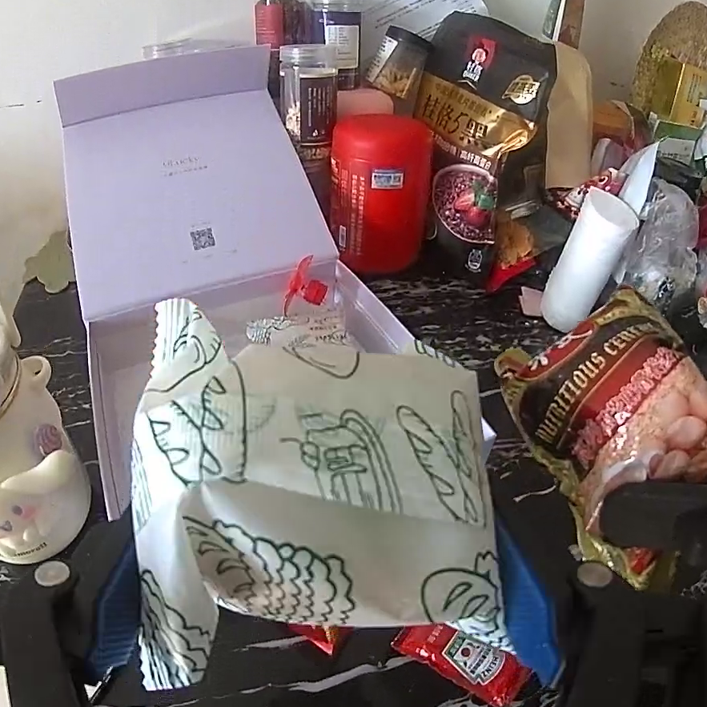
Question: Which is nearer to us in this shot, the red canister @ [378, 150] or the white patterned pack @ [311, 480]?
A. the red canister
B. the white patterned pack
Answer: B

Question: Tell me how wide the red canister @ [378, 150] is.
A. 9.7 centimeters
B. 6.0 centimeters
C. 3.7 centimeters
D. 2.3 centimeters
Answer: A

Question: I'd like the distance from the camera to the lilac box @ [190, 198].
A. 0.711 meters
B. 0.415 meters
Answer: B

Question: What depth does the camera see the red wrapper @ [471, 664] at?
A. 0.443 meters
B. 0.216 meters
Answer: B

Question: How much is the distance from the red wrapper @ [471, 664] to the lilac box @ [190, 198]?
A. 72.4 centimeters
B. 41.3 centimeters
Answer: B

